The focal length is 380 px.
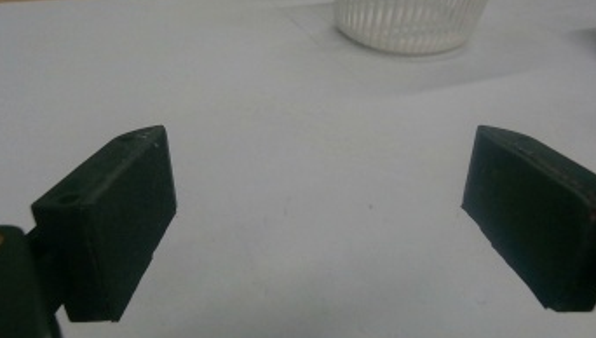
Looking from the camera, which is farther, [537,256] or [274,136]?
[274,136]

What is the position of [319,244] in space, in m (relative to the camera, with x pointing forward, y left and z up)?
(0.166, -0.010, -0.033)

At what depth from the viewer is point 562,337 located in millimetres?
141

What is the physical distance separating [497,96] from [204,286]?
0.790 feet

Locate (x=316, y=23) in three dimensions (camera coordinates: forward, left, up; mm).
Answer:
(346, -17, 133)

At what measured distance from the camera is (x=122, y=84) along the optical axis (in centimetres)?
25.0

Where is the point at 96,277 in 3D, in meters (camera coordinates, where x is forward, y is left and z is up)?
(0.070, 0.037, -0.020)

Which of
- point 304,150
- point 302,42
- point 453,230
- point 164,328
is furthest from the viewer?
point 302,42

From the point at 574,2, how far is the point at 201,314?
54.5 cm

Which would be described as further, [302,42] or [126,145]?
[302,42]

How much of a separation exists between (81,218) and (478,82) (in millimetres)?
291

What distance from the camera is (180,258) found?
15.6 centimetres

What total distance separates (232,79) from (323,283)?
0.166 metres

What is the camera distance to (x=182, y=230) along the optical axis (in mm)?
166

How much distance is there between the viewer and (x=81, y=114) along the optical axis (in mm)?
222

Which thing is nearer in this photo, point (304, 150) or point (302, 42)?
point (304, 150)

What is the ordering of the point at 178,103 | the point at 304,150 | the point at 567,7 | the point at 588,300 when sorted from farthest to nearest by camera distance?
the point at 567,7 > the point at 178,103 > the point at 304,150 > the point at 588,300

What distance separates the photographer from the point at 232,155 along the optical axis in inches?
8.06

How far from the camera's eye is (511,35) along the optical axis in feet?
1.181

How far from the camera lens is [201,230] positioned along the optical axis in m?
0.167

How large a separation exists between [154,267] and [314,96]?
0.152 metres

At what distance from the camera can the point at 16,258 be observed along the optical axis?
0.062 metres

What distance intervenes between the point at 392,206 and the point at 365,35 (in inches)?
6.79
